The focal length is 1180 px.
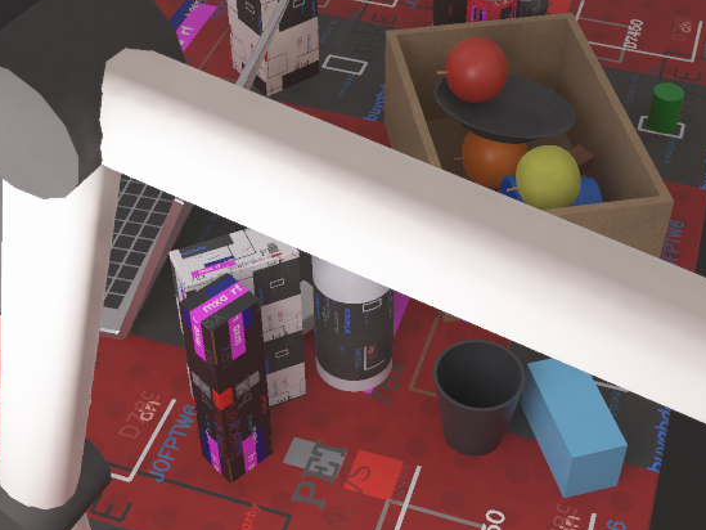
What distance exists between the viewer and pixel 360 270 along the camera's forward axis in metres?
0.44

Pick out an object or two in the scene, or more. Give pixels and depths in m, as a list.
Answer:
- cylinder [665,107]: 1.262 m
- cup [476,386]: 1.006 m
- bottle [351,327]: 0.977 m

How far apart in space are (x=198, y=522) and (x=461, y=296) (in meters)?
0.58

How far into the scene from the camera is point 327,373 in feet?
3.40

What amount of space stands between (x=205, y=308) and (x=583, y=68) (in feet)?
1.77

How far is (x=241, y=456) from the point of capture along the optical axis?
37.69 inches

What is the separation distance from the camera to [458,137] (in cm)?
127.9

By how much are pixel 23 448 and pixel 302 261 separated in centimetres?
51.5

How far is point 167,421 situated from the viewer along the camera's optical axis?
1016mm

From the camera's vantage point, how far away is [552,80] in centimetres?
128.8

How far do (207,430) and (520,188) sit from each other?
0.36 meters

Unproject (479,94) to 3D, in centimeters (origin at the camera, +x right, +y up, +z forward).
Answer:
(12.4, 16.8, 116.3)

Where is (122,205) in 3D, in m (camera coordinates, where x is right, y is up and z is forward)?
(-0.231, 0.060, 1.189)

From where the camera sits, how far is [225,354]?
864mm

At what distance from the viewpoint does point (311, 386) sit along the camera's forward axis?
104.2cm
